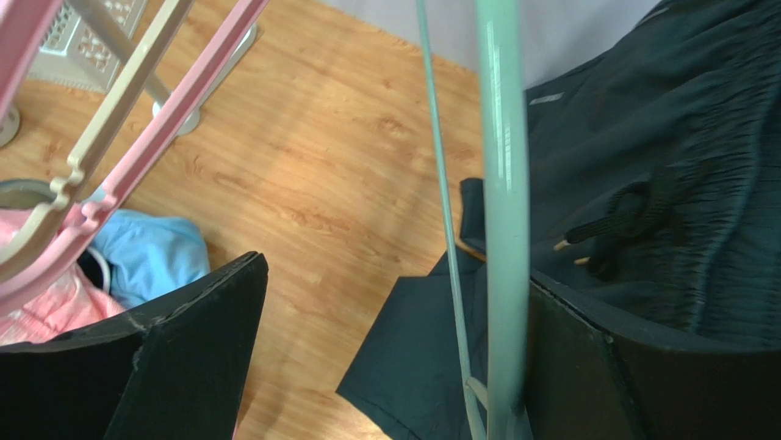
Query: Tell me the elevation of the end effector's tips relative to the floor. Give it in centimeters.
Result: The drop is 40.3 centimetres.
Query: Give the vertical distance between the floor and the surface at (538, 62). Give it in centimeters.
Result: It's 7.3 centimetres up.
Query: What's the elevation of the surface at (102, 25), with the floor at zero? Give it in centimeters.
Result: Its height is 21.0 centimetres.
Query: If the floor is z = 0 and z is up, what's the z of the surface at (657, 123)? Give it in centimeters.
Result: It's 31.1 centimetres up.
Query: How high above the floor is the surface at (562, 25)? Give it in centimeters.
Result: Its height is 14.5 centimetres.
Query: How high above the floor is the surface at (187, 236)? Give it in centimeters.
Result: It's 6.4 centimetres up.
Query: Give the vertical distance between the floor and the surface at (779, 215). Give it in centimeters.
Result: It's 39.3 centimetres up.
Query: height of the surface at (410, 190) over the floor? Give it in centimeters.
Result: It's 0.0 centimetres up.
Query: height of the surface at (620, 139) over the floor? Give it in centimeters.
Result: It's 27.9 centimetres up.
